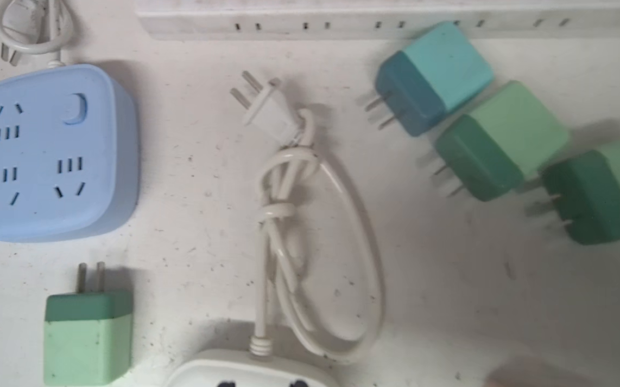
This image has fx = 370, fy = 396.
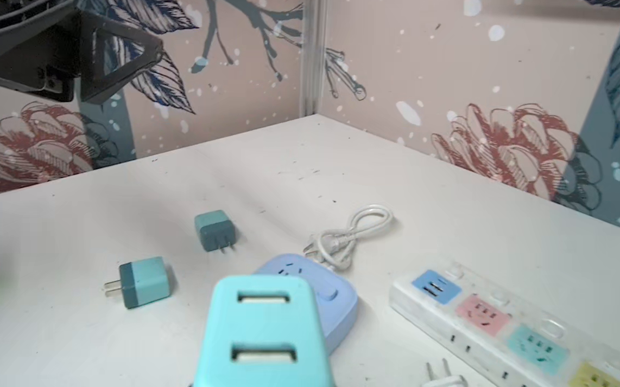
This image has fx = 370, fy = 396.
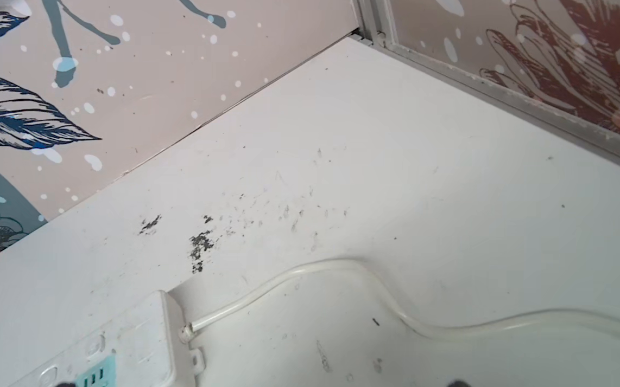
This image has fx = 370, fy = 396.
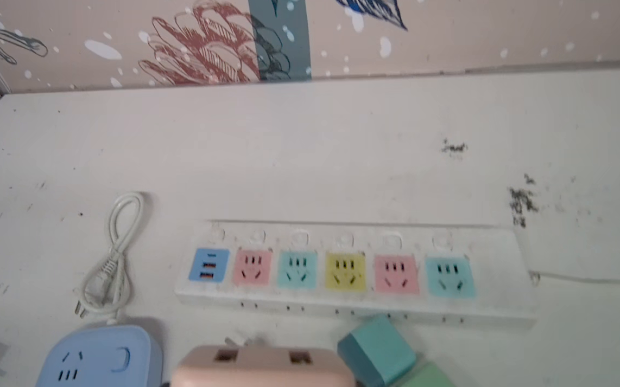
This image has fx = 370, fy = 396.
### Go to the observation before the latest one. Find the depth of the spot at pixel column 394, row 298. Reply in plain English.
Somewhere near 24.5 centimetres.

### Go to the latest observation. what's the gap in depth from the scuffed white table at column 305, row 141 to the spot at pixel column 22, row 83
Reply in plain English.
18.0 centimetres, approximately.

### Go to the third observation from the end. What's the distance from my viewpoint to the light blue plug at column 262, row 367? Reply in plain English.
6.8 centimetres from the camera.

